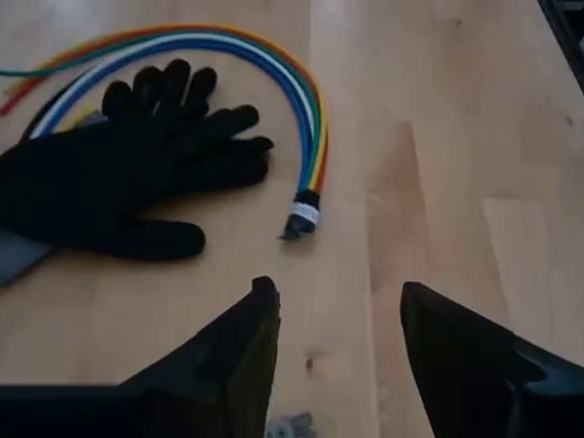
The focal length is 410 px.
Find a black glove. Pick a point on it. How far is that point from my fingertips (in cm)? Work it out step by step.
Where the fingertips would meet: at (338, 303), depth ≈ 11.0 cm
Black glove: at (67, 187), depth ≈ 25.4 cm
Ahead = object depth - fingertip depth = 25.4 - 11.0 = 14.4 cm
Right of the fingertips ≈ -15.5 cm
Down from the fingertips ≈ -4.6 cm
Straight-line distance = √(ahead² + right² + down²) = √(14.4² + (-15.5)² + (-4.6)²) = 21.7 cm
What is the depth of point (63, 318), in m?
0.248
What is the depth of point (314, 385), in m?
0.233
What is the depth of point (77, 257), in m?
0.270
